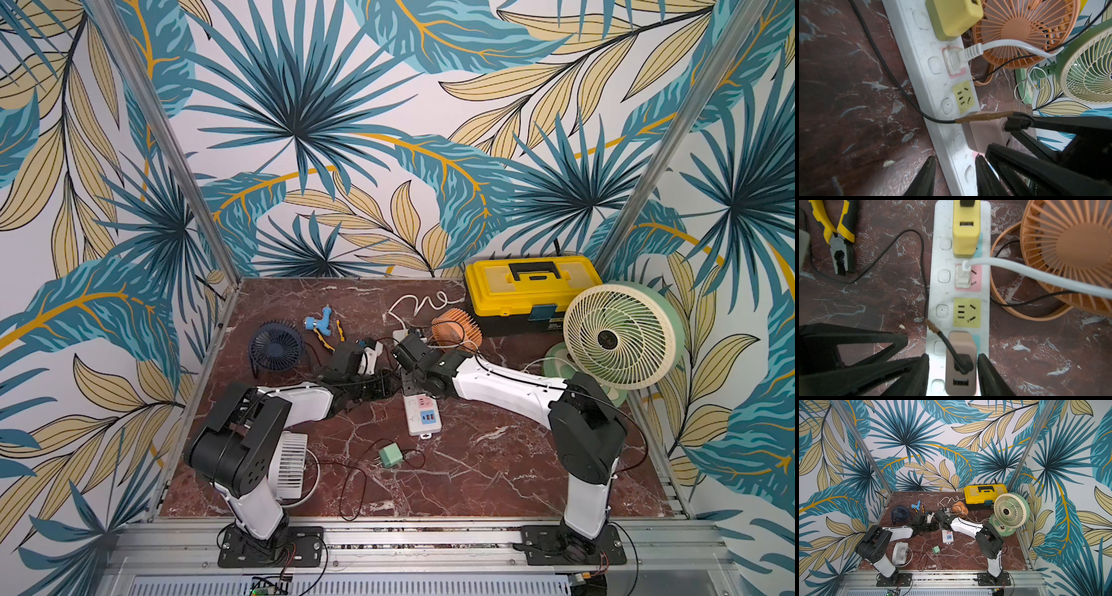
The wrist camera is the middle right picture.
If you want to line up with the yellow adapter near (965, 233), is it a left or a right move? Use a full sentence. From the hand's current position, the yellow adapter near (965, 233) is to the right.
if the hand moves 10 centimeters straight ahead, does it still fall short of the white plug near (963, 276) No
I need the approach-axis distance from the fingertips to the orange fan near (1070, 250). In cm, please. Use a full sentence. The fingertips would come level with the orange fan near (1070, 250) after a forward move of 5.9 centimeters.
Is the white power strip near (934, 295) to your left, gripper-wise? Yes
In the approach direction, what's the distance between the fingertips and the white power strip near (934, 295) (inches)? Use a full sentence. Only counting the approach direction, the white power strip near (934, 295) is forward of the fingertip plane by 2.6 inches.
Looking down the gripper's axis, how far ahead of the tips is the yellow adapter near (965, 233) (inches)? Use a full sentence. In the gripper's forward direction, the gap from the tips to the yellow adapter near (965, 233) measures 2.0 inches.
